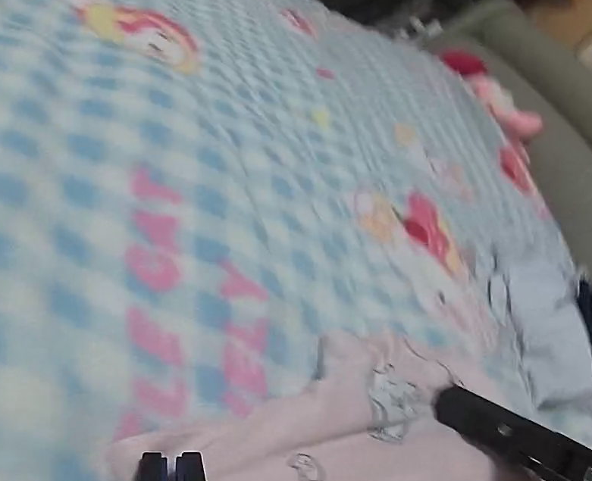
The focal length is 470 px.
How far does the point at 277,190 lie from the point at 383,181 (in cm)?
21.6

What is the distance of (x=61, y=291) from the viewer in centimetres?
12.5

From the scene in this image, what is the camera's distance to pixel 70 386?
10.3 cm

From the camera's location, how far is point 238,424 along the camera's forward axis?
138 millimetres

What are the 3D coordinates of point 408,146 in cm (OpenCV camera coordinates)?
(16.9, -14.0, 66.5)

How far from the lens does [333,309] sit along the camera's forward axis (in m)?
0.234

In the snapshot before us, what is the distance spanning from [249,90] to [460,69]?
3.288 ft

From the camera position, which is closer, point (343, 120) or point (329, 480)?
point (329, 480)

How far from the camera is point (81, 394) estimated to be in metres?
0.105

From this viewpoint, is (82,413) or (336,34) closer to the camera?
(82,413)

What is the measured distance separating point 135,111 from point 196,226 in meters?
0.074

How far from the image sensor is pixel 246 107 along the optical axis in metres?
0.335

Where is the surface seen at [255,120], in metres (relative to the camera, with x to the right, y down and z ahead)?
(-0.025, -0.086, 0.327)

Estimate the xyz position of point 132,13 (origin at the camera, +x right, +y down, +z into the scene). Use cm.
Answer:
(-11.8, -19.5, 34.1)

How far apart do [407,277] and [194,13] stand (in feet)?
1.136

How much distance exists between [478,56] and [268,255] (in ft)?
4.595

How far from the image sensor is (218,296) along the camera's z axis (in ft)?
0.579

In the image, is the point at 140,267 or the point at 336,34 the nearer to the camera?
the point at 140,267

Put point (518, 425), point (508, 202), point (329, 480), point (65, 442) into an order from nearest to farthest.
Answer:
point (65, 442)
point (329, 480)
point (518, 425)
point (508, 202)

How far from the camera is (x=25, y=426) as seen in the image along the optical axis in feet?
0.273

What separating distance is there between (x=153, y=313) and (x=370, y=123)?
484 mm

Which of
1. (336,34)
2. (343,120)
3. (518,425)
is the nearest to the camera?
(518,425)

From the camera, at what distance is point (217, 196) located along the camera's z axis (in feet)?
0.709
